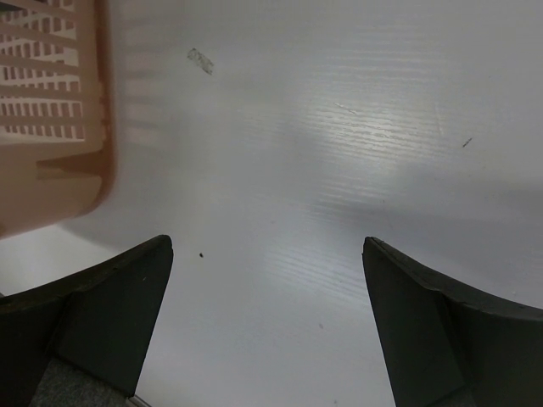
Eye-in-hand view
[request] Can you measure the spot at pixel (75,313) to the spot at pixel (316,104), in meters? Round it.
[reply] 0.19m
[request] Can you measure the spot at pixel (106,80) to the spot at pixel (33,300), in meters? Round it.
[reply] 0.32m
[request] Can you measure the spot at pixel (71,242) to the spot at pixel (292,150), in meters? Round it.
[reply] 0.35m
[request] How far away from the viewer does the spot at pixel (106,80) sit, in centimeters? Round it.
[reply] 33cm
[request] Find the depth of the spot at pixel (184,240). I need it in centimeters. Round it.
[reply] 31cm
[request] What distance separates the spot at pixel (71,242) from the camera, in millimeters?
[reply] 431mm
